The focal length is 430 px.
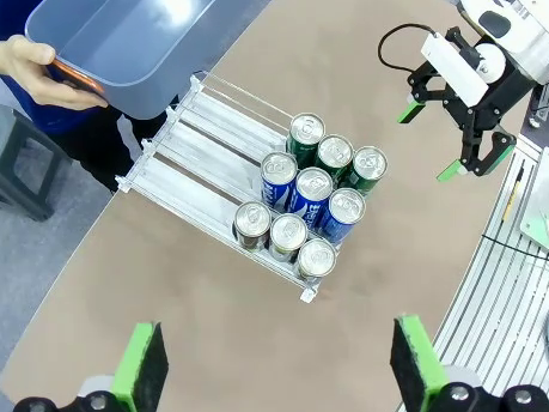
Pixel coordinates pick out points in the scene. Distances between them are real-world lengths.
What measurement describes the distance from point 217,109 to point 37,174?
1225 mm

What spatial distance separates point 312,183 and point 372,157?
0.281 feet

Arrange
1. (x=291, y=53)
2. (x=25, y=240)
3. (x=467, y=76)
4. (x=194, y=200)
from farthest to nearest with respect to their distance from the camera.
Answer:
(x=25, y=240) → (x=291, y=53) → (x=194, y=200) → (x=467, y=76)

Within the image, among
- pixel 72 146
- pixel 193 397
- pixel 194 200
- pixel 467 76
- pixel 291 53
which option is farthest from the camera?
pixel 72 146

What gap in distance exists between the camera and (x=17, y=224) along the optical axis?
5.306 ft

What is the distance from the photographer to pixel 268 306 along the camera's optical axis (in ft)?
2.216

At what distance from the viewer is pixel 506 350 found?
0.652 m

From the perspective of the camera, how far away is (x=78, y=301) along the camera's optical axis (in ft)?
2.135

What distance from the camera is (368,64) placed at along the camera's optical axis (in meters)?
0.807

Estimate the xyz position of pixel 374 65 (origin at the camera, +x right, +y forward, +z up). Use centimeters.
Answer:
(19.7, 80.4, 27.8)

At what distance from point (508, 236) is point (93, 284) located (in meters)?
0.736

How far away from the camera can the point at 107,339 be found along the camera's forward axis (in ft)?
2.120

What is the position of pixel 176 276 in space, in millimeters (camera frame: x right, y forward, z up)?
(-160, 682, -113)

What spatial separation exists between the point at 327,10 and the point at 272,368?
704 millimetres

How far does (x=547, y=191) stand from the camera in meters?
0.701

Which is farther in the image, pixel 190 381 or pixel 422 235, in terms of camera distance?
pixel 422 235

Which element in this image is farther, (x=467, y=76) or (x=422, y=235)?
(x=422, y=235)

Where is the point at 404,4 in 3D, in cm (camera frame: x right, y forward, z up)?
(28.9, 86.1, 45.1)

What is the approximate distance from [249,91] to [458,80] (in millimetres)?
485

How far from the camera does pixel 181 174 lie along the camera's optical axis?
28.59 inches

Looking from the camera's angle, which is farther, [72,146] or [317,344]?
[72,146]

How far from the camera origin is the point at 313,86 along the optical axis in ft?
2.578

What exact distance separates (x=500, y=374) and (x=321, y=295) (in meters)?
0.353
